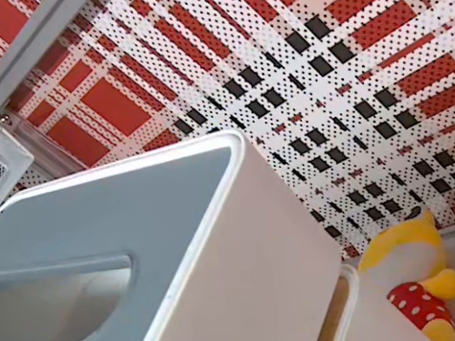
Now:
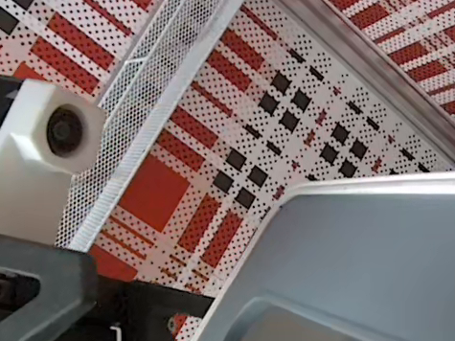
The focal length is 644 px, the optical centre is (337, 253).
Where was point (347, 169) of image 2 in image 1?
hidden
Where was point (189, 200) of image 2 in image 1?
out of view
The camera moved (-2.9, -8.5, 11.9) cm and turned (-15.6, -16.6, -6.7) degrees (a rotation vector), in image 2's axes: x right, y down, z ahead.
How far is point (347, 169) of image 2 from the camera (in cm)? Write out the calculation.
Match in image 1: hidden, so can't triangulate
Depth ≈ 86.3 cm
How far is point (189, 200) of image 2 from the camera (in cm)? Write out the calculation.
Match in image 1: out of view, so can't triangulate
Depth ≈ 76.9 cm
